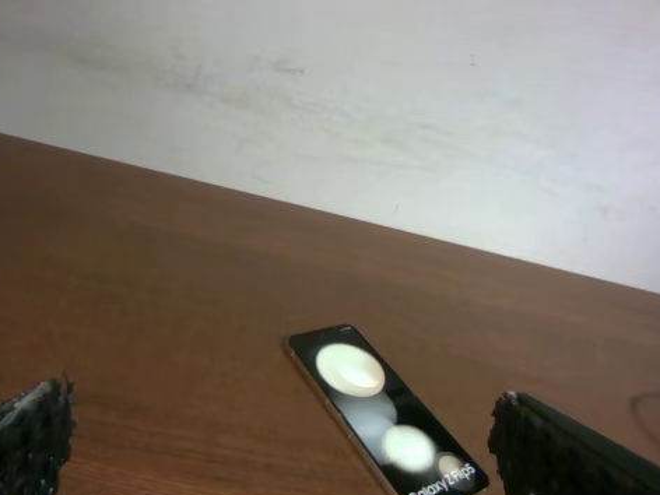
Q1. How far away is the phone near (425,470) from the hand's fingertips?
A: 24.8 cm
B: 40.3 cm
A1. A: 24.8 cm

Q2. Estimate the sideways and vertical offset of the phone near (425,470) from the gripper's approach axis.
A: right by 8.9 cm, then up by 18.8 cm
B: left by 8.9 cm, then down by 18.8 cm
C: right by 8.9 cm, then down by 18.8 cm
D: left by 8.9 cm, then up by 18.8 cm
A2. C: right by 8.9 cm, then down by 18.8 cm

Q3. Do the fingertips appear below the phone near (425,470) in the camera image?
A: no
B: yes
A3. A: no

